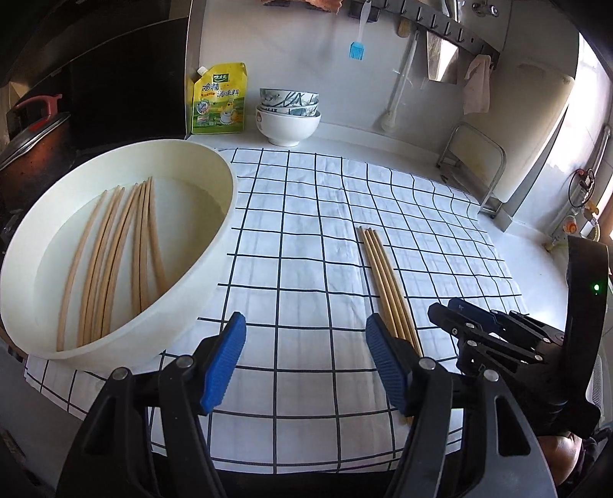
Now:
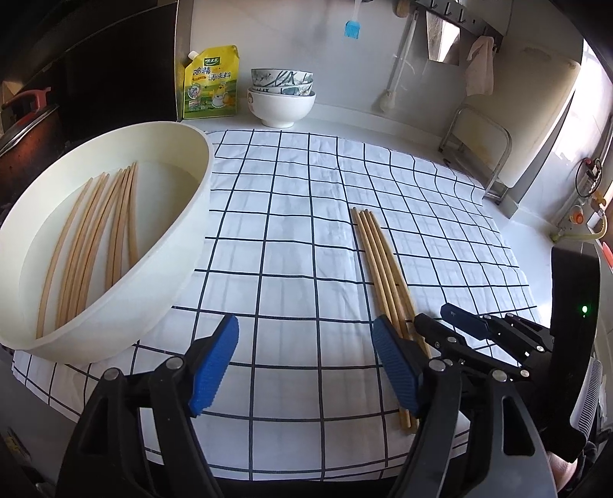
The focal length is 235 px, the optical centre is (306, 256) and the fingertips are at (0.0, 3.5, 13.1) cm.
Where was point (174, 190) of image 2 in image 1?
[194, 207]
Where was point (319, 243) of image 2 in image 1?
[329, 260]
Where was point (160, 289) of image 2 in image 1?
[193, 302]
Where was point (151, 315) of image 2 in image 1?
[180, 326]
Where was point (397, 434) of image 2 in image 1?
[404, 429]
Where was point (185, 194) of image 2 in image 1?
[204, 212]
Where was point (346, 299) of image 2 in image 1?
[354, 310]
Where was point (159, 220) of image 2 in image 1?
[181, 236]
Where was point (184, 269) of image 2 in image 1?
[210, 284]
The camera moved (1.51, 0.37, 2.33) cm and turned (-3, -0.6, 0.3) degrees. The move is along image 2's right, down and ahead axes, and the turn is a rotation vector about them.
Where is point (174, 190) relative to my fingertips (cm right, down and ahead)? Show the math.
Same point in image 1: (194, 207)
Lens distortion: too large to triangulate
Depth by eye ≈ 21.7 cm
Right of the camera ≈ -14.1 cm
Down from the camera ≈ -7.2 cm
From the fingertips = (right, down, depth) − fingertips = (-14.1, -7.2, 21.7) − (0.0, 3.5, 13.1) = (-14.1, -10.7, 8.6) cm
If I closed now, would that point be between the fingertips? no
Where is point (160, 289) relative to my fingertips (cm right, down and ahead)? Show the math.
Same point in image 1: (193, 302)
Lens distortion: too large to triangulate
Depth by eye ≈ 12.5 cm
Right of the camera ≈ -9.0 cm
Down from the camera ≈ 2.0 cm
From the fingertips = (right, down, depth) − fingertips = (-9.0, 2.0, 12.5) − (0.0, 3.5, 13.1) = (-9.0, -1.5, -0.6) cm
If I closed now, would that point be between the fingertips? no
